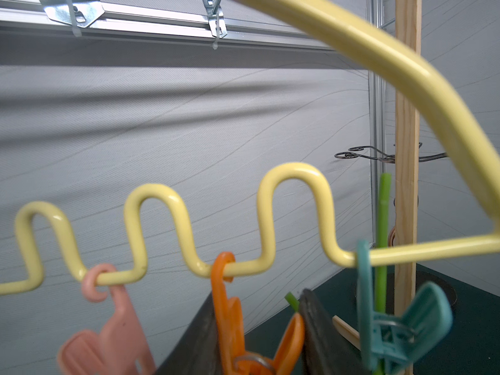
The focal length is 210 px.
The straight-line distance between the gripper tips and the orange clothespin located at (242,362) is 1 inch.
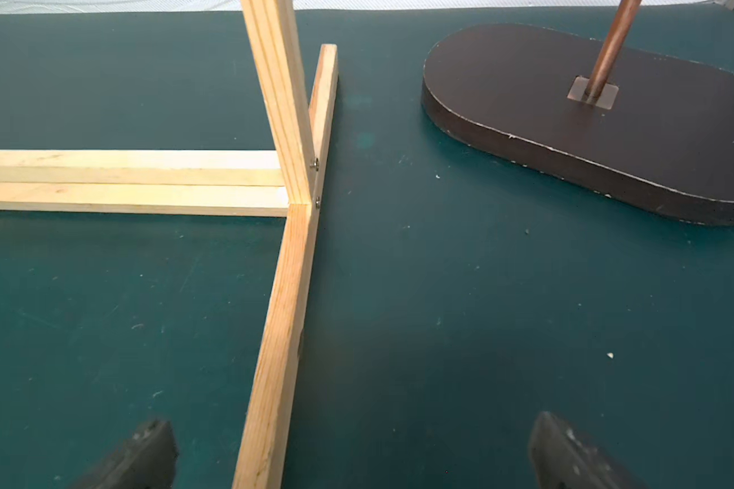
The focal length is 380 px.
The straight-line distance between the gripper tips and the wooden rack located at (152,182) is 8 inches.
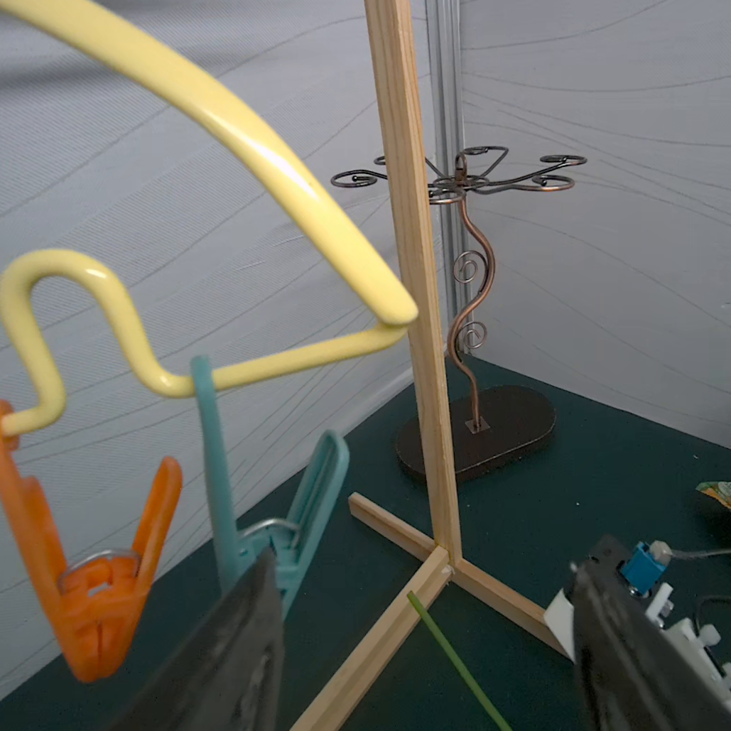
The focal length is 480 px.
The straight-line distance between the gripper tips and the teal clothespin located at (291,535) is 2 inches.
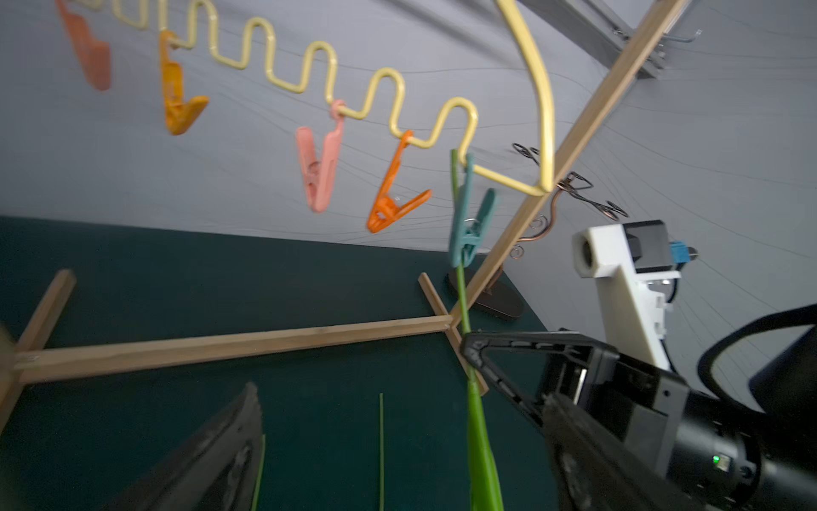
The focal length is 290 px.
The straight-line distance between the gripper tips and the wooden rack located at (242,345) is 15 inches.
